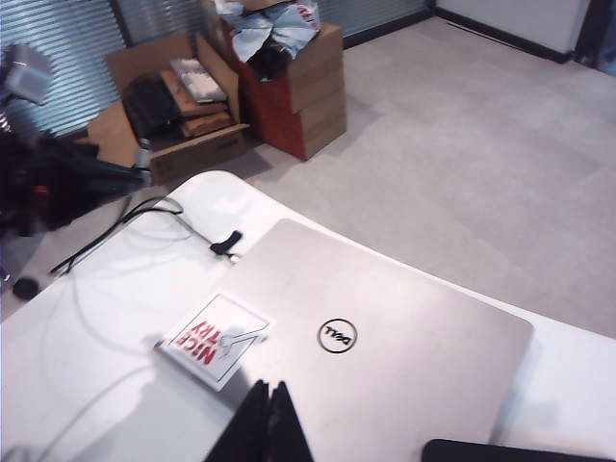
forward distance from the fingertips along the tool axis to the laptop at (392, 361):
23 centimeters
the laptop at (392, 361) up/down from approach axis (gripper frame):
down: 25 centimeters
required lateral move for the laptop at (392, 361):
right
